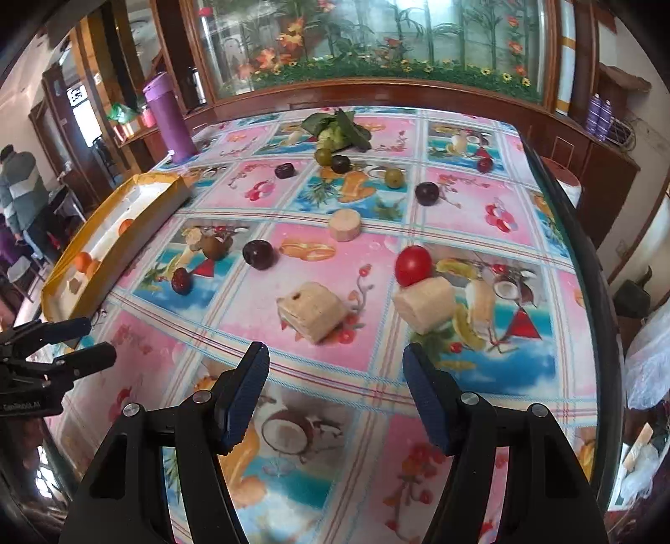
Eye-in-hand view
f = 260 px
1. Estimate depth: the tan cut chunk at pixel 345,221. Use a full sentence.
The estimated depth of the tan cut chunk at pixel 345,221 from the camera is 22.7 centimetres.
2. need width of the tan cut chunk at pixel 345,221
Use a full sentence.
The tan cut chunk at pixel 345,221 is roughly 2.9 centimetres across.
3. Looking at this photo, what's the depth of the red tomato at pixel 413,263? Use a full sentence.
The camera is separated from the red tomato at pixel 413,263 by 17.8 centimetres.
4. Find the depth of the pale wooden block at pixel 313,310. Use a full sentence.
The scene depth at the pale wooden block at pixel 313,310 is 15.5 centimetres.
5. If you measured straight from the red tomato at pixel 413,263 to the pale wooden block at pixel 313,310 with a ruler, what would you get? Use a full sentence.
The distance of the red tomato at pixel 413,263 from the pale wooden block at pixel 313,310 is about 7.9 centimetres.
